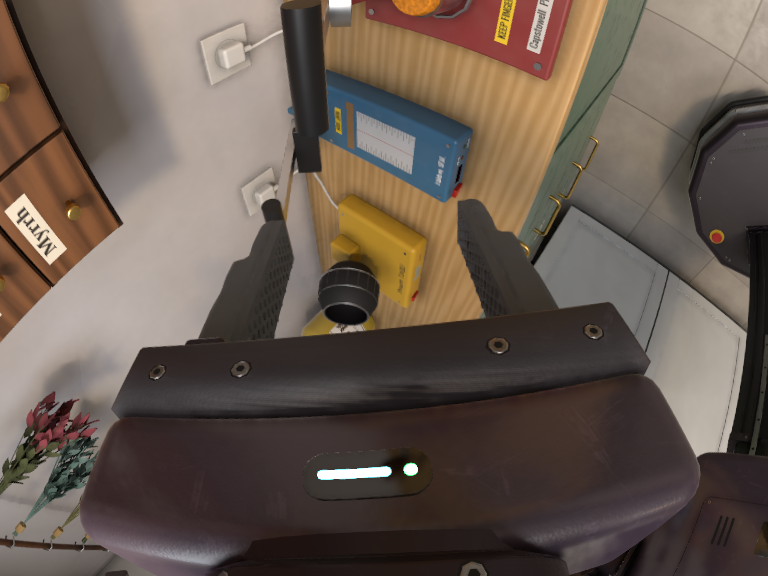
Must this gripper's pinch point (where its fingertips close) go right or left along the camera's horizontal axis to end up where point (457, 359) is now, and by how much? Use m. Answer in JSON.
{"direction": "right", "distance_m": 0.018}

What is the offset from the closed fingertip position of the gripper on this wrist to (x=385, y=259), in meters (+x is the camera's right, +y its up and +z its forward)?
(0.008, 0.034, 0.643)

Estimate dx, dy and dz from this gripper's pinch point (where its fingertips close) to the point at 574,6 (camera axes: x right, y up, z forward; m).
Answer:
(0.202, 0.267, 0.136)

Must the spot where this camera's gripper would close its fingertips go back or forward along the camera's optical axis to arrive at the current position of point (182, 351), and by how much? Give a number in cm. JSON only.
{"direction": "back", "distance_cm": 8.3}

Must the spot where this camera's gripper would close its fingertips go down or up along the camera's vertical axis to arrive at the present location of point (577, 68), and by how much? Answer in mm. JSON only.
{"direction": "up", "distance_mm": 217}

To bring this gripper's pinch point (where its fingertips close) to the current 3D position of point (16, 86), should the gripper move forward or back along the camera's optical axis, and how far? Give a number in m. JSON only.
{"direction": "forward", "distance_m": 0.023}

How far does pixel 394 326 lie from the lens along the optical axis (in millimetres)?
1133

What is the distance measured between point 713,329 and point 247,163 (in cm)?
156.0

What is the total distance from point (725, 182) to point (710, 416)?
72.1 cm

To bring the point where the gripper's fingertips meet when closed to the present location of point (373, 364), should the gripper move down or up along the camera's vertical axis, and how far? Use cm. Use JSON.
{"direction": "down", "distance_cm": 3.9}

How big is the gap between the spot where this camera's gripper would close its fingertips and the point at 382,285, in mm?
731

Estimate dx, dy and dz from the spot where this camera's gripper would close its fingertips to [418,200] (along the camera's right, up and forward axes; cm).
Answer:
(6.7, 13.3, 52.8)

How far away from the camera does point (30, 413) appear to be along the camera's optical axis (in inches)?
17.60

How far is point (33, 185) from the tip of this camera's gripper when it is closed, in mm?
333

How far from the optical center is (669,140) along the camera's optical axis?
3.206 ft

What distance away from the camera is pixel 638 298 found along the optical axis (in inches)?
44.37

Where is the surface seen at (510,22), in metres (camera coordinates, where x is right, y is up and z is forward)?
(0.138, 0.291, 0.345)

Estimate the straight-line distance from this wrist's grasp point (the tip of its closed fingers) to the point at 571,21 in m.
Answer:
0.359

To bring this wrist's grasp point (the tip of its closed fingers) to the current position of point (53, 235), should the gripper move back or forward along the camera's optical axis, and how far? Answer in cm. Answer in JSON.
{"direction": "forward", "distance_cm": 12.9}

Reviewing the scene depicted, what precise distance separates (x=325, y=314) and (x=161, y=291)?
0.343 meters
